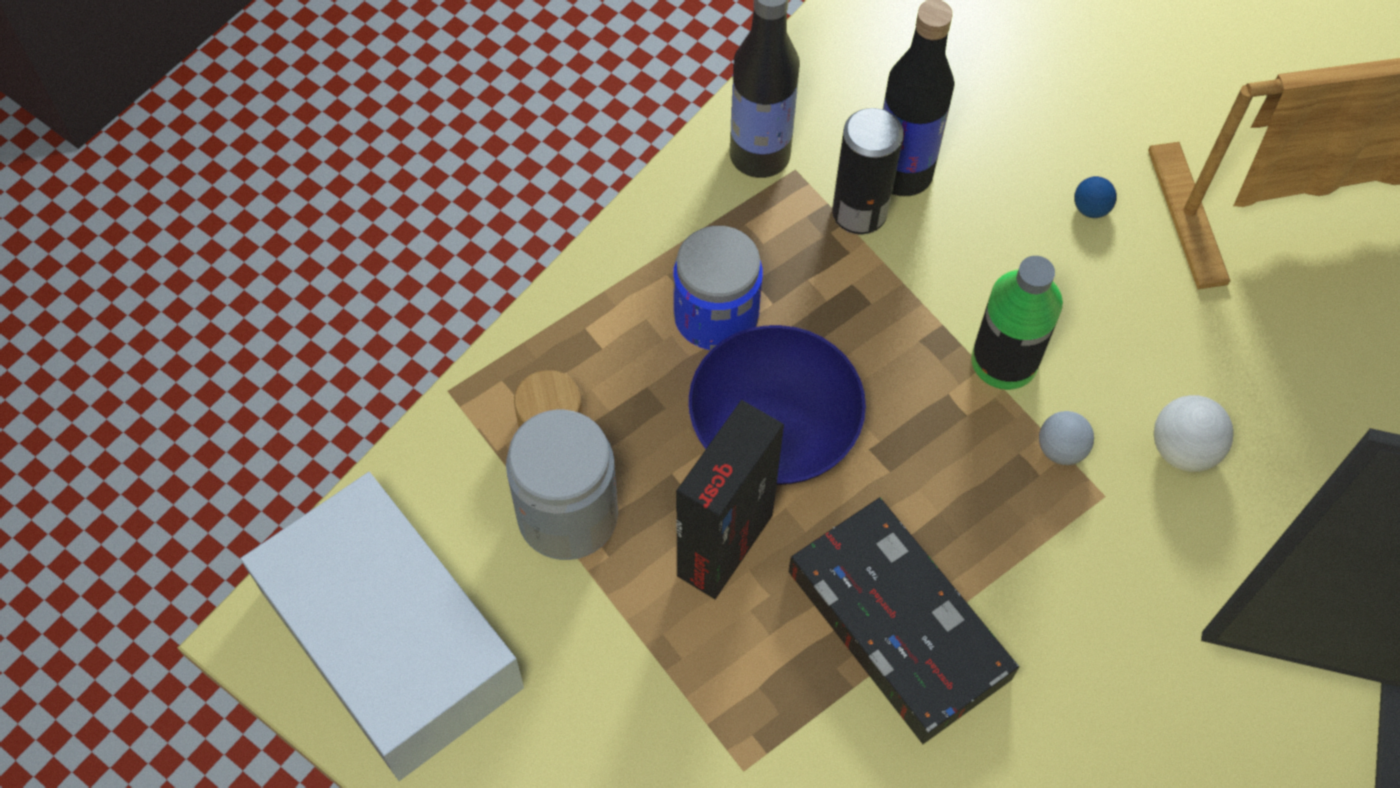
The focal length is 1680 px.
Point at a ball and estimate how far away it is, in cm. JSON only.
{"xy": [1066, 438], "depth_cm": 144.0}
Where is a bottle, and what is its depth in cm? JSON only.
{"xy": [1017, 325], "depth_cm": 141.5}
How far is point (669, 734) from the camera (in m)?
1.363
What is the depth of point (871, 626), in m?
1.368
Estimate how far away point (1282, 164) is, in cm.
151.5
